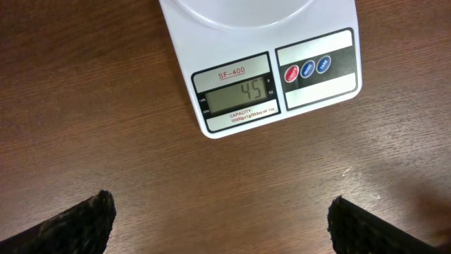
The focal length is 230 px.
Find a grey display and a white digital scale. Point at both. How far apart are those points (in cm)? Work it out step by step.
Grey display: at (246, 92), depth: about 19.9 cm
White digital scale: at (268, 51), depth: about 19.0 cm
Gap across the image: about 3.7 cm
Depth gap = 19.9 - 19.0 = 0.9 cm
Distance = sqrt(gap across the image^2 + depth gap^2) = sqrt(3.7^2 + 0.9^2) = 3.8 cm
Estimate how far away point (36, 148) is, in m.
0.218
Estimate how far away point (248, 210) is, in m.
0.242
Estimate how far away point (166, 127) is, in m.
0.221
